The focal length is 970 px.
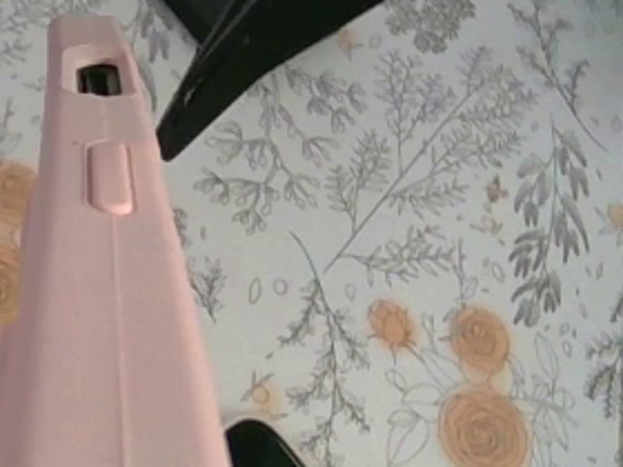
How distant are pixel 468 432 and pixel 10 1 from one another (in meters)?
0.27

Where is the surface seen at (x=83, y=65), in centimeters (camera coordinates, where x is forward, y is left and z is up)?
(12.0, 2.9, 2.1)

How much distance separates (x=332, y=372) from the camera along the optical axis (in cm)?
39.4

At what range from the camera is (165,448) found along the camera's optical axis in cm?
6.4

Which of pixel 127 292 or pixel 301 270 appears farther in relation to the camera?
pixel 301 270

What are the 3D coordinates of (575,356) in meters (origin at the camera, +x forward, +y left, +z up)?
(0.442, -0.107, -0.053)

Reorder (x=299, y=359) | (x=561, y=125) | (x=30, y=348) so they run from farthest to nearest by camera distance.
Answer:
1. (x=561, y=125)
2. (x=299, y=359)
3. (x=30, y=348)

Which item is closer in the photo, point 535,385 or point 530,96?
point 535,385

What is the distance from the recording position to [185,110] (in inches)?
8.16

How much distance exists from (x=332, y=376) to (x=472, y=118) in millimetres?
153

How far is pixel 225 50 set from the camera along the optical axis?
0.649 ft

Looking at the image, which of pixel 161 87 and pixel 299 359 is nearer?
pixel 299 359

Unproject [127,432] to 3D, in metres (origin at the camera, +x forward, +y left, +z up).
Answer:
(0.064, 0.012, -0.013)

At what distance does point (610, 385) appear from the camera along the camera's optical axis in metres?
0.44

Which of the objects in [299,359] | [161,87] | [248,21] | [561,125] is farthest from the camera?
[561,125]

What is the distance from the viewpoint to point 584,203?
0.48m

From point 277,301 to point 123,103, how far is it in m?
0.30

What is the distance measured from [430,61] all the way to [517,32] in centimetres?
5.5

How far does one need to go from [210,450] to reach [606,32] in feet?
1.67

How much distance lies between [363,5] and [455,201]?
0.904 feet

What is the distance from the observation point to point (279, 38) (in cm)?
19.3

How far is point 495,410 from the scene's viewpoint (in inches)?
16.35

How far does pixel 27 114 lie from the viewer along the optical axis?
1.282 feet
